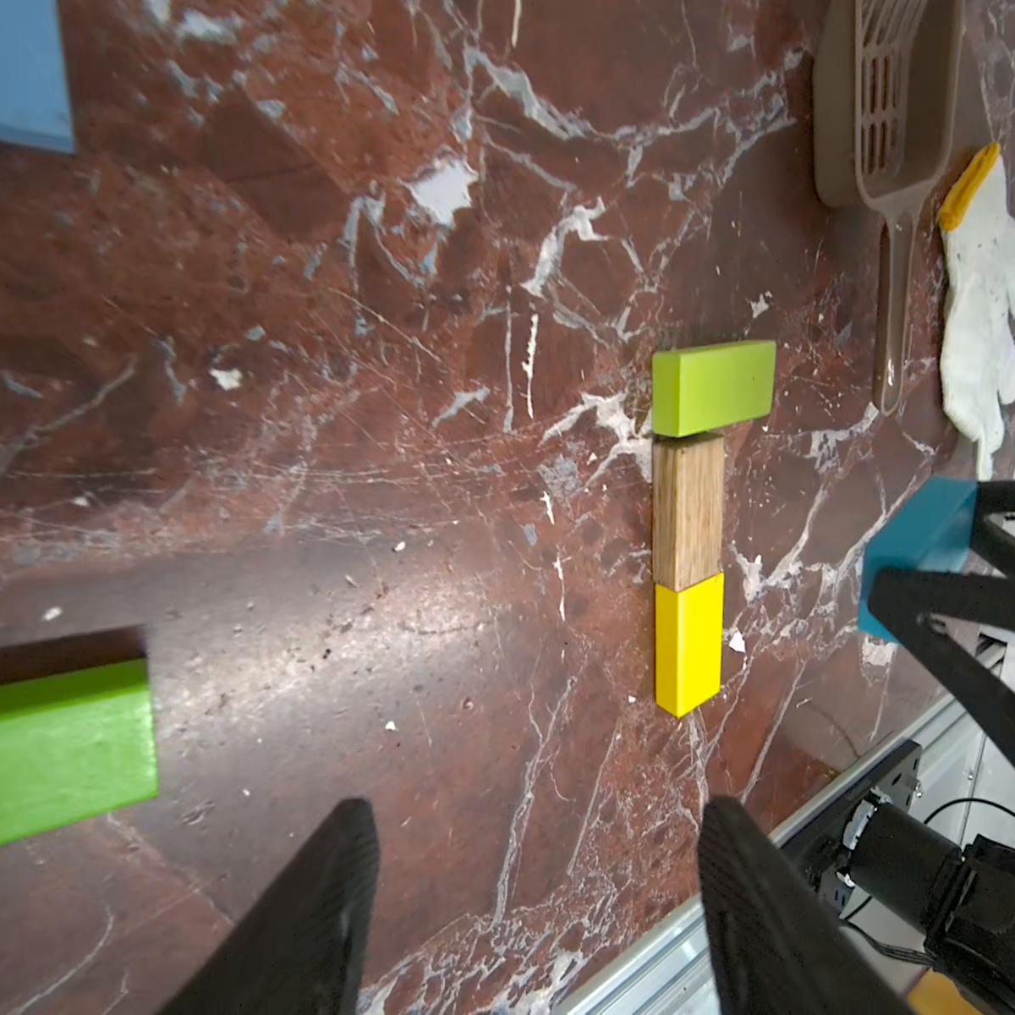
Operator: What's the span of the wood block at column 686, row 530 along its longest direction? Tell me briefly.
Robot: Estimated 61 mm.
Operator: Can you tell how far the yellow block at column 686, row 611 is from the camera? Tell me briefly.
Robot: Looks like 248 mm.
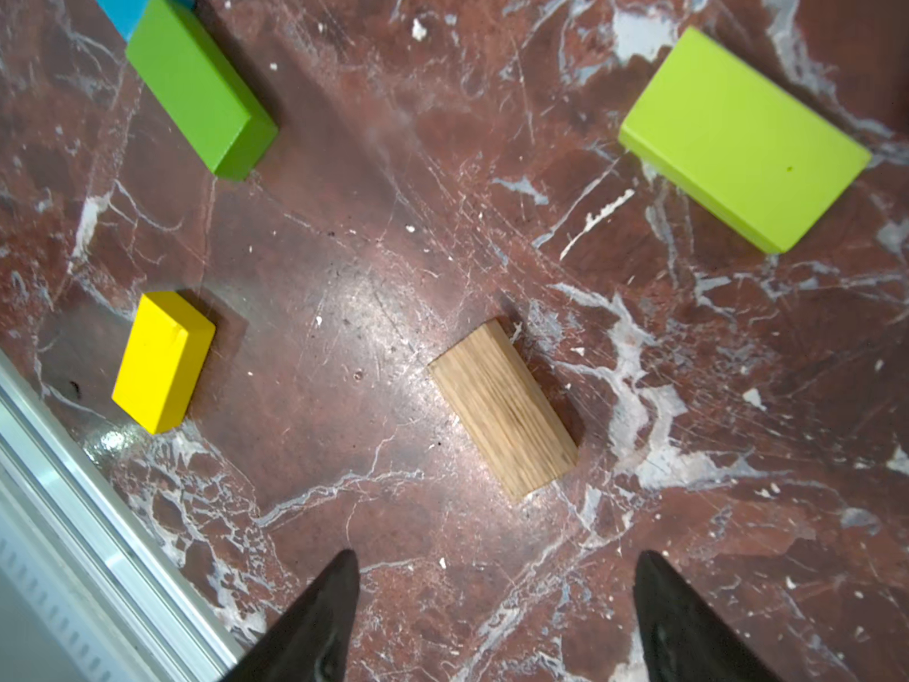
Operator: What's the span of the brown wood block at column 482, row 378 along its longest direction? Tell me briefly.
Robot: Estimated 59 mm.
Operator: Can you tell how far the yellow block at column 173, row 332 is from the camera? Tell me briefly.
Robot: Looks like 177 mm.
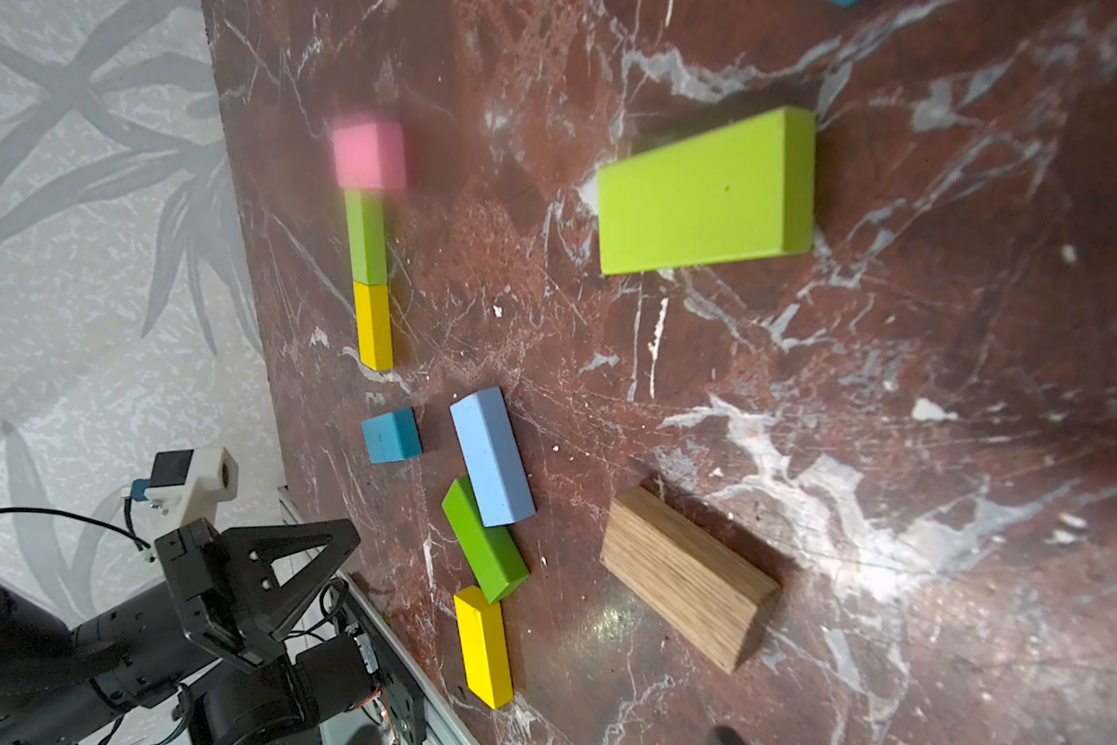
Operator: Can you tell how far the lime green block at column 712, row 198 is from the camera? Tell me briefly.
Robot: Looks like 137 mm.
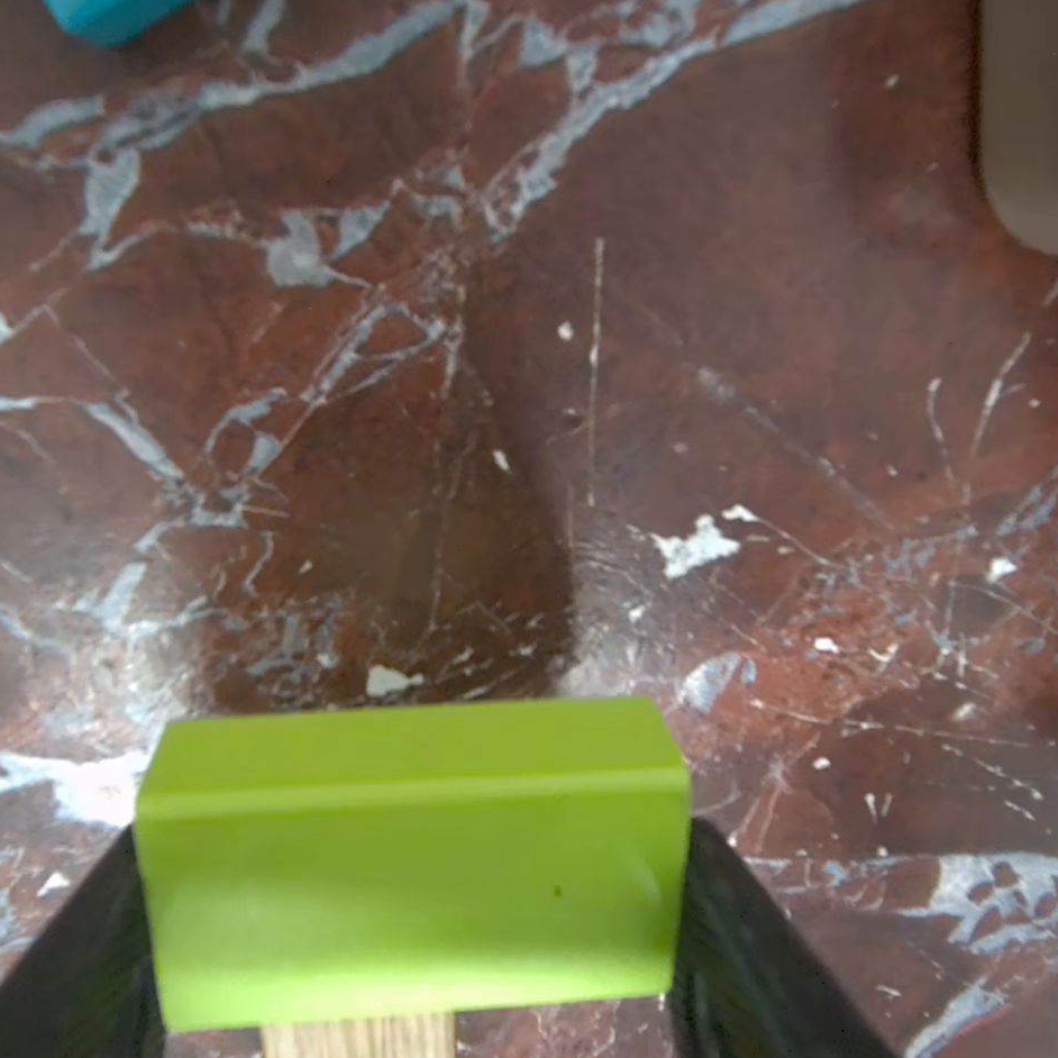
Operator: Can you tell how far the lime green block at column 394, row 859 is from the camera? Tell me briefly.
Robot: Looks like 81 mm.
